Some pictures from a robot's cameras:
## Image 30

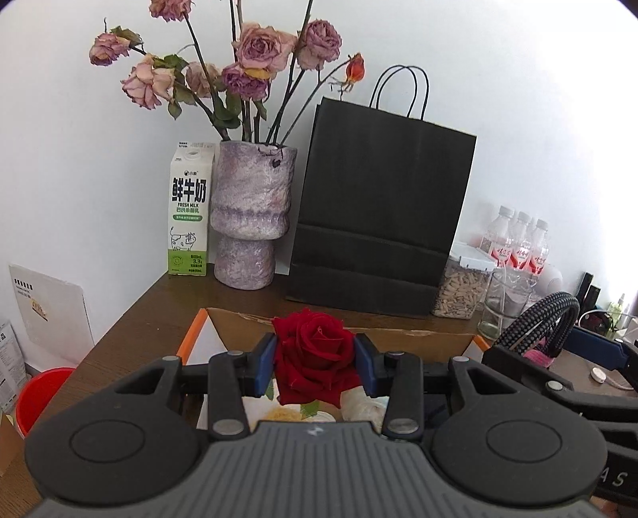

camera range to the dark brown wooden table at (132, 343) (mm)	319
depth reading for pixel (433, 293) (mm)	494
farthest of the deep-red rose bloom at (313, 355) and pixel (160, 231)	pixel (160, 231)
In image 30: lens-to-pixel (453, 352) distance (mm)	346
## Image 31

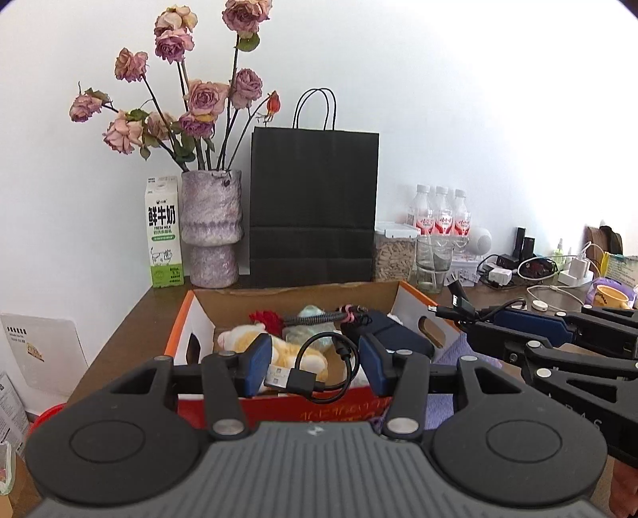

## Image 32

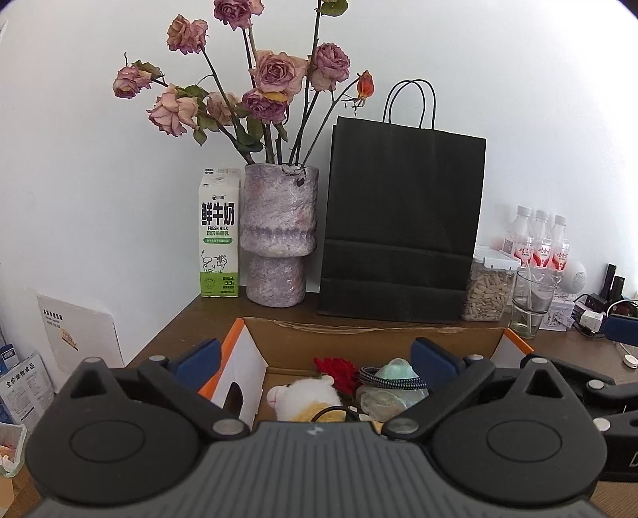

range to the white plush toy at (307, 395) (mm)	228
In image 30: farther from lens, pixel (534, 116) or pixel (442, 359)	pixel (534, 116)
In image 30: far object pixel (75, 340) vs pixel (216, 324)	pixel (75, 340)
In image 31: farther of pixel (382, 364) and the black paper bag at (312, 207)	black paper bag at (312, 207)
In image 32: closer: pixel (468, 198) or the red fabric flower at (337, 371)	red fabric flower at (337, 371)
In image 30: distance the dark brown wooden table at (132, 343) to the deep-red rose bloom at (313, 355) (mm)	303
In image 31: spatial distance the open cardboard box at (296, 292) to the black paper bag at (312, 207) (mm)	219
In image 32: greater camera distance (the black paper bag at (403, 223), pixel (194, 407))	black paper bag at (403, 223)
